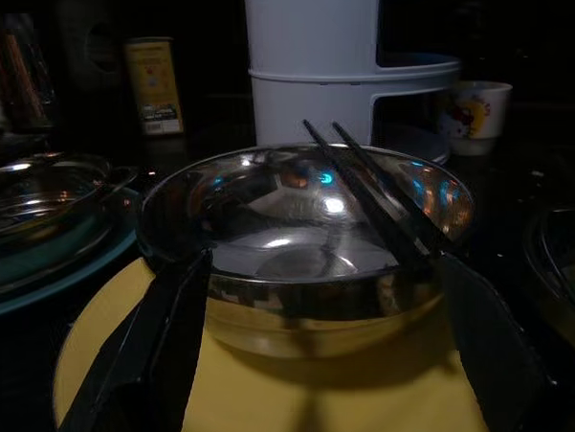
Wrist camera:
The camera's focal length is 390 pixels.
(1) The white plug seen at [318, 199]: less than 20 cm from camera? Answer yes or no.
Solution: not in view
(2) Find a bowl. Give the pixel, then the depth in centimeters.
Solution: [275, 221], 24.6 cm
